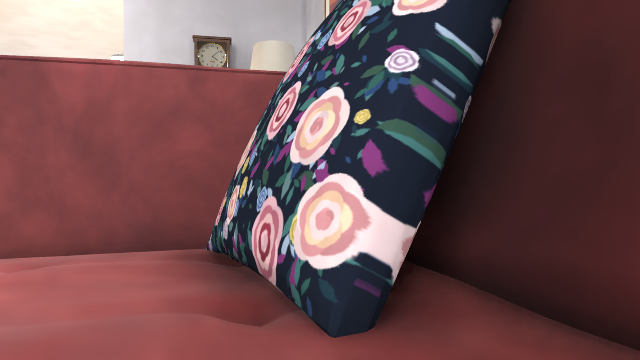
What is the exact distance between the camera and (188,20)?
3.31 meters

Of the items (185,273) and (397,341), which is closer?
(397,341)

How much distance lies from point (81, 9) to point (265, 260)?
5.55 meters

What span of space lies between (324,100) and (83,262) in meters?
0.31

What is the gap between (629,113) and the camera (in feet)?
0.64

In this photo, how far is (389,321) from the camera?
0.23 meters

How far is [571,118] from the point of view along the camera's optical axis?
0.23 meters

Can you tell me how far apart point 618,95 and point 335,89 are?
16.2cm

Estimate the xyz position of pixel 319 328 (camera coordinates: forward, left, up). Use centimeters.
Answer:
(22.3, 0.0, -7.8)

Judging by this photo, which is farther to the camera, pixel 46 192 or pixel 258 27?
pixel 258 27

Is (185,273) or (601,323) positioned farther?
(185,273)

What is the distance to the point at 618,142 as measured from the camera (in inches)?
7.75

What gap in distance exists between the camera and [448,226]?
0.33 metres

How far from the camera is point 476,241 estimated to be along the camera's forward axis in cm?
29.5

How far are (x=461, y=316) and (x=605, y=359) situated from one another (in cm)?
7.6

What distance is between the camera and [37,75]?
550mm

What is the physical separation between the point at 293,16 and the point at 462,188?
345.1cm

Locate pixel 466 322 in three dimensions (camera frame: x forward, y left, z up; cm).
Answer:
(23.5, -8.1, -7.9)

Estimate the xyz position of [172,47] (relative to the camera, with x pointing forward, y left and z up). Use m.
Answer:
(3.278, 1.135, 1.020)

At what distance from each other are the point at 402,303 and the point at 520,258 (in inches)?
2.95

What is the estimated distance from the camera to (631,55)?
201 mm

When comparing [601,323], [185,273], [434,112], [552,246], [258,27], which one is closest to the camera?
[601,323]

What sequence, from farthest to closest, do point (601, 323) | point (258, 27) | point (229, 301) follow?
point (258, 27) → point (229, 301) → point (601, 323)
